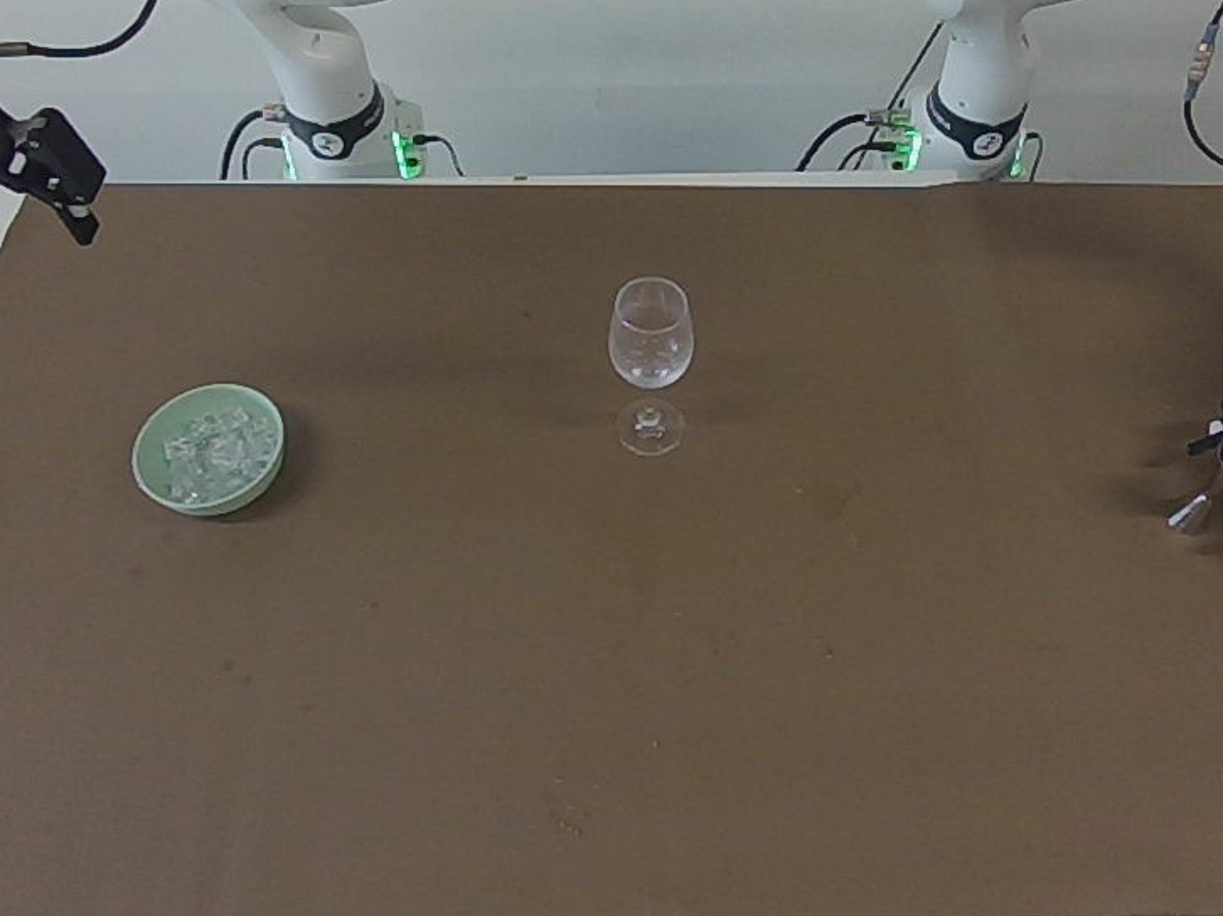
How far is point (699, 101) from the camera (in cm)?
193.7
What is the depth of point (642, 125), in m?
1.961
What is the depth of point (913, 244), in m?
1.204
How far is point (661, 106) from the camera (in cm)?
193.6
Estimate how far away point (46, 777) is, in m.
0.836
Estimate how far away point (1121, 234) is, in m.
1.210
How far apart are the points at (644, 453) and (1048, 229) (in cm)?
56.4
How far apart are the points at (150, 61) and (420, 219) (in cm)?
93.9
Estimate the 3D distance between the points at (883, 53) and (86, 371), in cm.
138.6
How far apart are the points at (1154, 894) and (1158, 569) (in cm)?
28.7
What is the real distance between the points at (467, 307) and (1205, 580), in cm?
78.3
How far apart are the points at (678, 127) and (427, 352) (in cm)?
101.6
